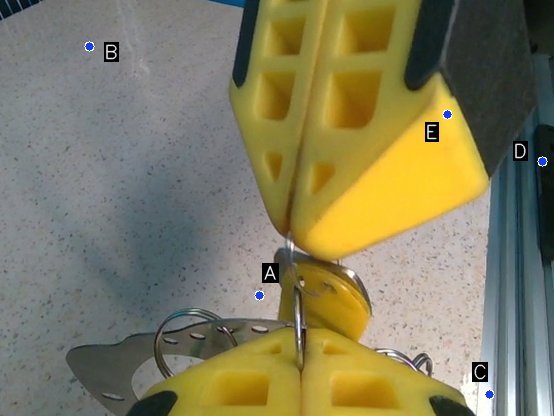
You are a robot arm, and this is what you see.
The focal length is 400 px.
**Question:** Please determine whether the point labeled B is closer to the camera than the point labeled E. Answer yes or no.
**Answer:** No.

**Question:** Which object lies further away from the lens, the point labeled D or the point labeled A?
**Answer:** The point labeled D.

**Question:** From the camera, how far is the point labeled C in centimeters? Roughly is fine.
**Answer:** 26 cm.

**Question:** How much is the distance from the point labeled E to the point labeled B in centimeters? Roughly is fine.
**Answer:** 61 cm.

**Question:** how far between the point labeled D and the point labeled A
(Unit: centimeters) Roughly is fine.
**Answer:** 33 cm.

